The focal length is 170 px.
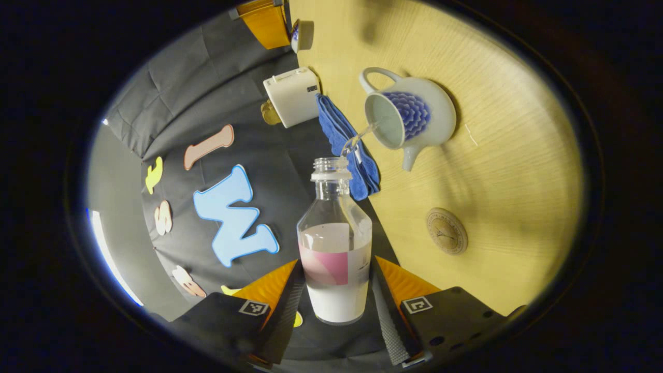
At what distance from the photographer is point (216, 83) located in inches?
15.06

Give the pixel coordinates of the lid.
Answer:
(296, 37)

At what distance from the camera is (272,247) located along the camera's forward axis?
19.07 inches

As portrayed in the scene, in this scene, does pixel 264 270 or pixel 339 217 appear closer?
pixel 339 217

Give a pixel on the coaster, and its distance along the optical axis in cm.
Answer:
(446,231), 21.1 cm

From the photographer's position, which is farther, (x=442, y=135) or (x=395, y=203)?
(x=395, y=203)

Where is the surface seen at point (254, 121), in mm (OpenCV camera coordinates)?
(-294, -287, 534)

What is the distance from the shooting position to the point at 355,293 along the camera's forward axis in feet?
0.370

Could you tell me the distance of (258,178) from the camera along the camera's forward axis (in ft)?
1.724

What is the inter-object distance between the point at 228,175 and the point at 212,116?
0.287 m

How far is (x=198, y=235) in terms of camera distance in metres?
0.482

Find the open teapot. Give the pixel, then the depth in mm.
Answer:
(409,116), 105 mm

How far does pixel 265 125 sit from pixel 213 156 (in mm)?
253

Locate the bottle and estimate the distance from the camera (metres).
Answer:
[335, 243], 0.107 metres

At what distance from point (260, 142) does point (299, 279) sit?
549 mm

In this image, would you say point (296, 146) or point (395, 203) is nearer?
point (395, 203)

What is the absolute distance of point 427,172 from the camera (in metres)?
0.212

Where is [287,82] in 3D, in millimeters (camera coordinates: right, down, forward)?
(-135, -366, 396)

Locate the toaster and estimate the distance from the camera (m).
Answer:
(291, 95), 0.435 m

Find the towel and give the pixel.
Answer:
[344, 139]

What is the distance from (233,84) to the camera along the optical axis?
1.362 feet

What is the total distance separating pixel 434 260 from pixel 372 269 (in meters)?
0.276

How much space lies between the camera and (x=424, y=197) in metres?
0.245
